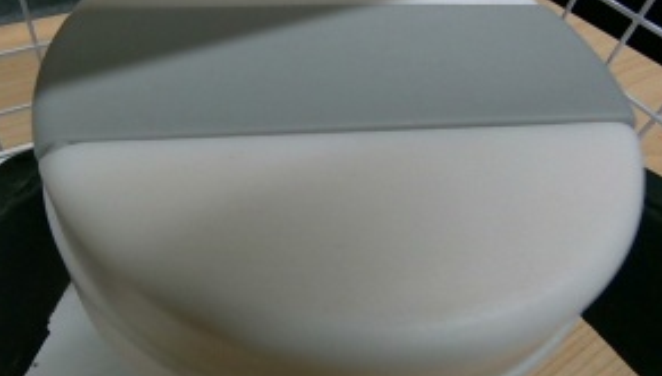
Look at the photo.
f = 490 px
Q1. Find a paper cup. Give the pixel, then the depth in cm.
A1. not in this picture

Q2. quick q: the round white vessel @ <338, 234> under 2.8 cm from the cam? Yes or no?
A2. no

